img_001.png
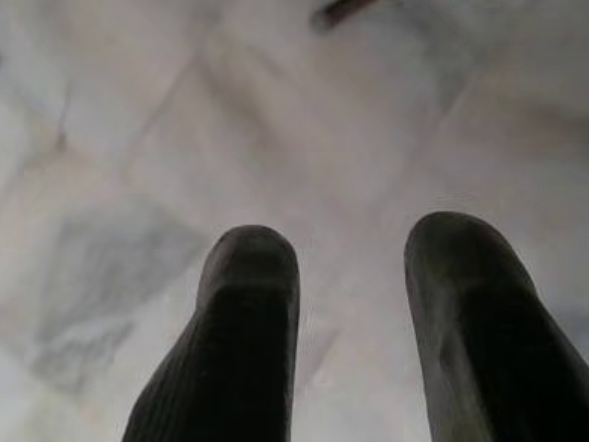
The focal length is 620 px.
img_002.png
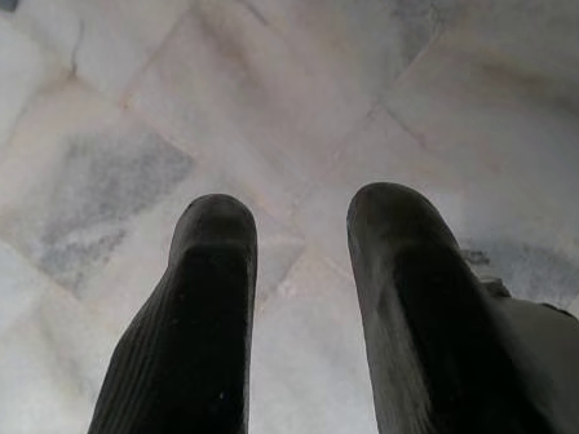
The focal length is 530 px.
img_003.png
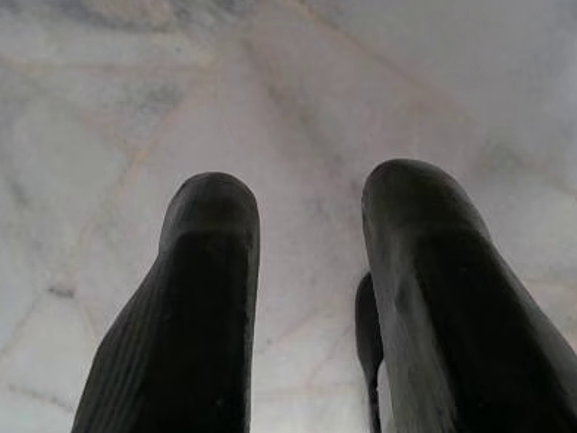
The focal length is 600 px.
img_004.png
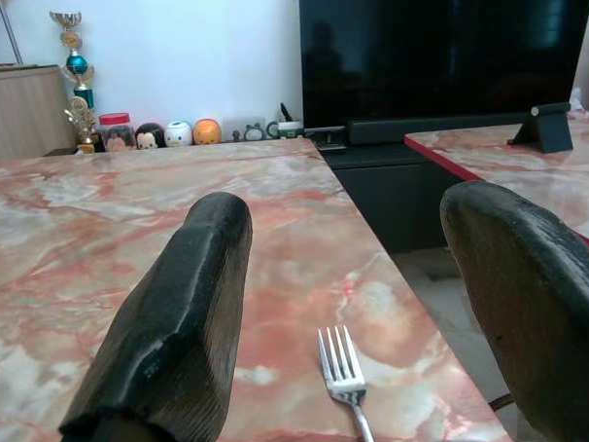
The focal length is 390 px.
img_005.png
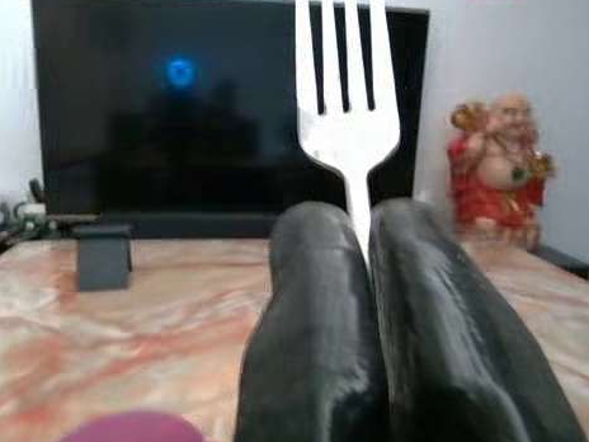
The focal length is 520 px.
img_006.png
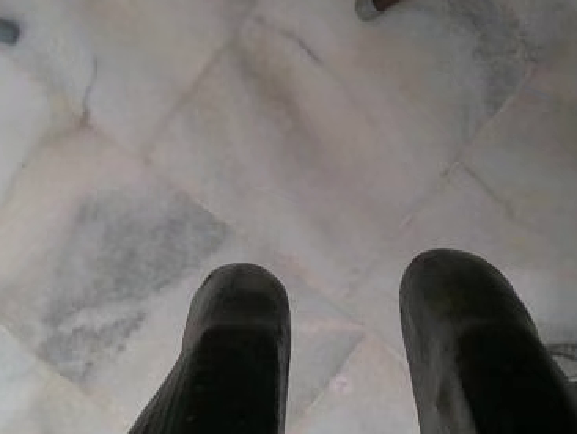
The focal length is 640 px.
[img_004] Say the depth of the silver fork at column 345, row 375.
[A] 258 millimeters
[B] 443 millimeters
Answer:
[A]
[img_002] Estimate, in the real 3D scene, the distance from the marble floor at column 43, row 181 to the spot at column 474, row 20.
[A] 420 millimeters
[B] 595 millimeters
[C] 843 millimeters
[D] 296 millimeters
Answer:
[B]
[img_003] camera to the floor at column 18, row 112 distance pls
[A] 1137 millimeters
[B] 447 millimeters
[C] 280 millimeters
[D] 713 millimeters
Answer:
[D]
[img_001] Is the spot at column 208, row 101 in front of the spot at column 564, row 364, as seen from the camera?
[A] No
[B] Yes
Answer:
[A]
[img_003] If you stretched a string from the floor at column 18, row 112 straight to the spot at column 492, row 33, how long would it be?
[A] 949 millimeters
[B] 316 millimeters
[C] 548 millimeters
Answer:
[C]
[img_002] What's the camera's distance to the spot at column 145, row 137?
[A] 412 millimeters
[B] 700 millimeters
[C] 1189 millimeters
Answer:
[B]
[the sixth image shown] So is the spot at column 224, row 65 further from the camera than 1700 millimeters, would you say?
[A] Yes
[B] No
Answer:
[B]
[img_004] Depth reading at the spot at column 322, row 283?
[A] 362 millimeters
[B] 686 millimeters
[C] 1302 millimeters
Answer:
[A]
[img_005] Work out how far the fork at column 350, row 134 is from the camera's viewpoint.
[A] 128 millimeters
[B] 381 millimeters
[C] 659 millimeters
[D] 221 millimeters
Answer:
[A]
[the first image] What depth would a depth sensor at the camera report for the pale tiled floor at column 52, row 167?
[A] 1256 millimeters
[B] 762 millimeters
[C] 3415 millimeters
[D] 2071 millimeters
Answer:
[B]
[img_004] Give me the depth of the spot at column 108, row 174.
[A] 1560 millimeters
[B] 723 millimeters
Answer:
[B]
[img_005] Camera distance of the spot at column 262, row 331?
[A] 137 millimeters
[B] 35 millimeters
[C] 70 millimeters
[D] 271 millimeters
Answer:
[C]
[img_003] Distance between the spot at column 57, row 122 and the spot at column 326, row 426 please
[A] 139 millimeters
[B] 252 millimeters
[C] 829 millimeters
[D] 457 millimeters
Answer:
[D]
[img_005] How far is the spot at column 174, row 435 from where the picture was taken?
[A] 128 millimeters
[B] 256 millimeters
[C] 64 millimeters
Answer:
[B]
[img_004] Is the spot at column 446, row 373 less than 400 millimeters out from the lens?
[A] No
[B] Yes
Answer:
[B]
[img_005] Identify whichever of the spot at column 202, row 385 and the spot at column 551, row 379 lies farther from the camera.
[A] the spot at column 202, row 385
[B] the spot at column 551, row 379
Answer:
[A]
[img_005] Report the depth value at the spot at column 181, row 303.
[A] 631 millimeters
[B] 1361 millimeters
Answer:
[A]
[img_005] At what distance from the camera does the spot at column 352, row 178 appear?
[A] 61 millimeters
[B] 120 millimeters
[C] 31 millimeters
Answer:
[B]
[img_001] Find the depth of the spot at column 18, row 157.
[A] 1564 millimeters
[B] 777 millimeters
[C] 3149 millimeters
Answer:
[B]
